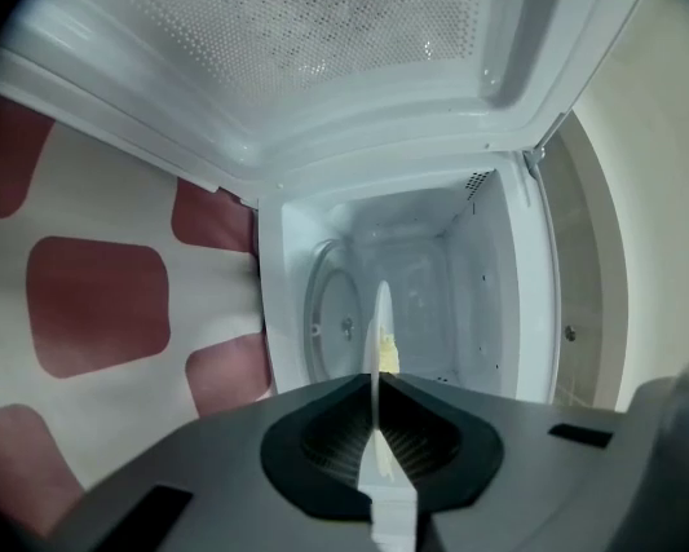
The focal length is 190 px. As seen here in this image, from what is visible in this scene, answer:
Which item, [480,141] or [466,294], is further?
[466,294]

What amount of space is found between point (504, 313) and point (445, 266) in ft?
0.787

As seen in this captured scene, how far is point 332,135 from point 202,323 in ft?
0.508

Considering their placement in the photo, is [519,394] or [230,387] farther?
[230,387]

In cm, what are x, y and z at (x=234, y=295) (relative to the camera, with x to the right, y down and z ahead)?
(-9.6, 1.7, 16.1)

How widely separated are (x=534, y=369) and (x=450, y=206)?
18.6cm

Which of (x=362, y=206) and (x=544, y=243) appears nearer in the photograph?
(x=544, y=243)

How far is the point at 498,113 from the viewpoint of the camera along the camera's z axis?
0.068 m

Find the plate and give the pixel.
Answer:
[380,322]

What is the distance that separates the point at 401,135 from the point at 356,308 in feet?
0.833

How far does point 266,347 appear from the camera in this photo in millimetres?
185

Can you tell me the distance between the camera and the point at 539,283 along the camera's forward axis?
0.098m

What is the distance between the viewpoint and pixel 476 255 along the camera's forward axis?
217 mm

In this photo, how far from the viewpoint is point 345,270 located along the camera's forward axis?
0.286m

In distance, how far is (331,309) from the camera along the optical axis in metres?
0.224

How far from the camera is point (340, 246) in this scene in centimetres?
27.3

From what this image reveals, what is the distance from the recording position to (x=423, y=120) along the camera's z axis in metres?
0.085

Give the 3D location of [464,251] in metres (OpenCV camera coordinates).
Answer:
(0.174, -0.036, 0.252)
